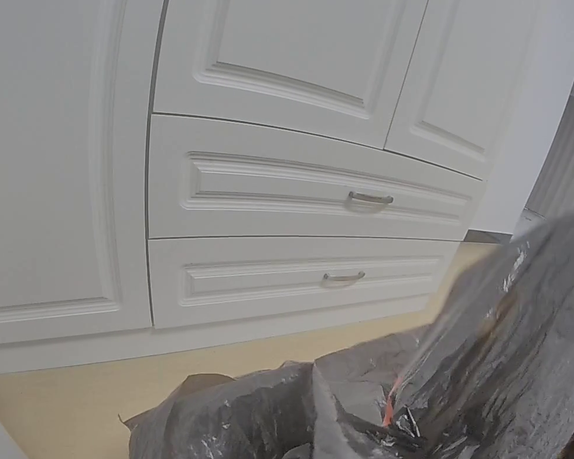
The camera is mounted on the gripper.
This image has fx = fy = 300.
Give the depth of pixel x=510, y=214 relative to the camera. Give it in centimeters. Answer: The camera sees pixel x=510, y=214 at a depth of 189.1 cm.
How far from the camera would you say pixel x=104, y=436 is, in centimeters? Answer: The z-distance from the camera to pixel x=104, y=436 is 37.3 cm.
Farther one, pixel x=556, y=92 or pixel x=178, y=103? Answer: In this photo, of pixel x=556, y=92 and pixel x=178, y=103, the more distant one is pixel x=556, y=92.
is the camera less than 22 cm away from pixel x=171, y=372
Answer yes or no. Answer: no
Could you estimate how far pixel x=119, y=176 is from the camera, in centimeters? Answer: Seen from the camera, pixel x=119, y=176 lies at a depth of 40.4 cm.
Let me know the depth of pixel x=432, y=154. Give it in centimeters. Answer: Pixel x=432, y=154 appears at a camera distance of 61.8 cm.
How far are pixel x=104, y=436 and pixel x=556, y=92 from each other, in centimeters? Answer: The actual distance between pixel x=104, y=436 and pixel x=556, y=92 is close to 275.4 cm.
